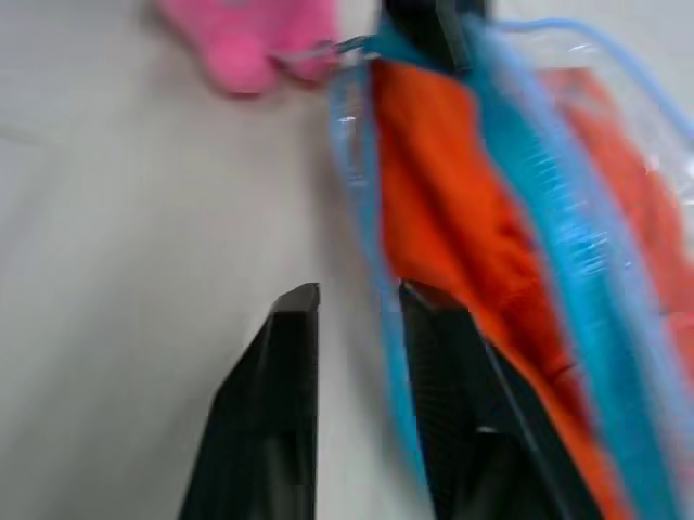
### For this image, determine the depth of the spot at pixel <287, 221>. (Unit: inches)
8.0 in

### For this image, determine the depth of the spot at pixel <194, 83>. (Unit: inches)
9.3 in

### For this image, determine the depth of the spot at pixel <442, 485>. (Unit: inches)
2.8 in

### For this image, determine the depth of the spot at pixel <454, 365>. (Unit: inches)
2.6 in

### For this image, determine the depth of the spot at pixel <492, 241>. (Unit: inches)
5.9 in

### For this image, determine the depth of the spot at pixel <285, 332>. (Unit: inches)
2.9 in

